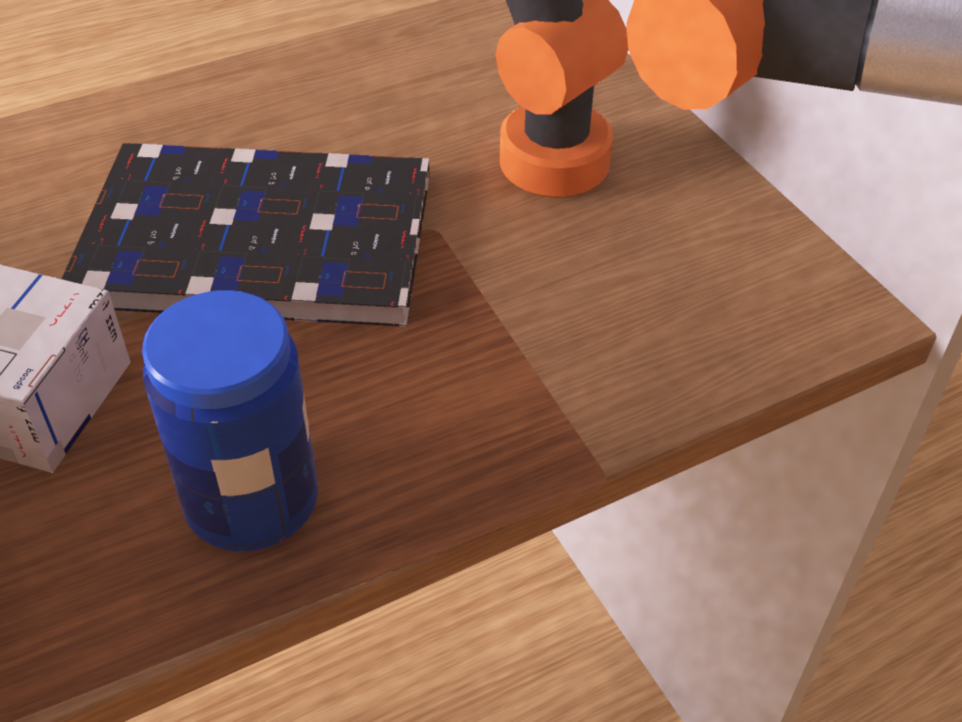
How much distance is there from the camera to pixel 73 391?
0.712 metres

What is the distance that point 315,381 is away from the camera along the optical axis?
2.506 feet

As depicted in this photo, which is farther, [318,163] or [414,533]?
[318,163]

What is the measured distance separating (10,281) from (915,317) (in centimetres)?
60.0

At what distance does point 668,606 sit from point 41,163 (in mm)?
848

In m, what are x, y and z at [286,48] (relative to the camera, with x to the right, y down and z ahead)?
(-0.172, -0.275, 1.028)

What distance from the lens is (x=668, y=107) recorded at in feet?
3.197

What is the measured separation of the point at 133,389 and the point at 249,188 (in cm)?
19.0

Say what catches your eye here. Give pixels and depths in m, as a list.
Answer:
- book [257, 230]: 0.835 m

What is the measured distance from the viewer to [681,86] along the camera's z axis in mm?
582

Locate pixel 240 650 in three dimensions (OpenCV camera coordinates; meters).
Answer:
(-0.132, 0.159, 0.641)

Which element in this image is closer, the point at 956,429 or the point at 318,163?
the point at 318,163

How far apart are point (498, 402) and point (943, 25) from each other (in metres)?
0.347

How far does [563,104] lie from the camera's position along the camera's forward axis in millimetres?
825

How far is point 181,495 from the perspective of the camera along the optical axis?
0.653 m

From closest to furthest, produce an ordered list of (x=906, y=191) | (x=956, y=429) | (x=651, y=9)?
1. (x=651, y=9)
2. (x=906, y=191)
3. (x=956, y=429)

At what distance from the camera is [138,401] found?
0.750 m

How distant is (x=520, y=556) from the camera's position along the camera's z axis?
1611mm
